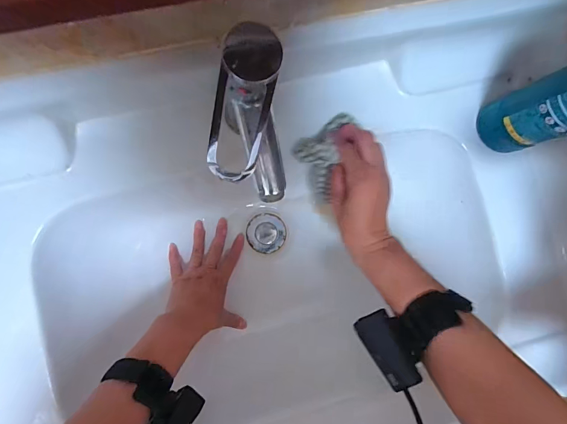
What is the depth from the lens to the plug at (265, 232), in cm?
54.2
